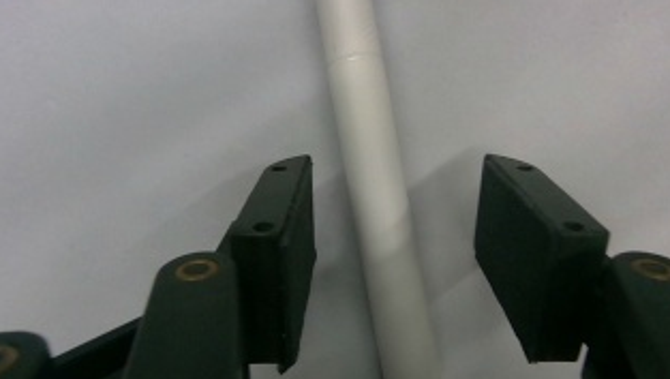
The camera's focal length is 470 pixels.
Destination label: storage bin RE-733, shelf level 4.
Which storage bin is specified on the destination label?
The specified storage bin is RE-733.

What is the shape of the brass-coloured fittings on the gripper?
Round, like rings

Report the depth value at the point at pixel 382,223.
10.4 centimeters

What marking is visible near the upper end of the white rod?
A thin line, resembling a seam, runs across the rod.

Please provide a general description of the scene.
A white rod lies on a plain, pale grey surface. The two dark jaws of a gripper are open on either side of it, casting soft shadows.

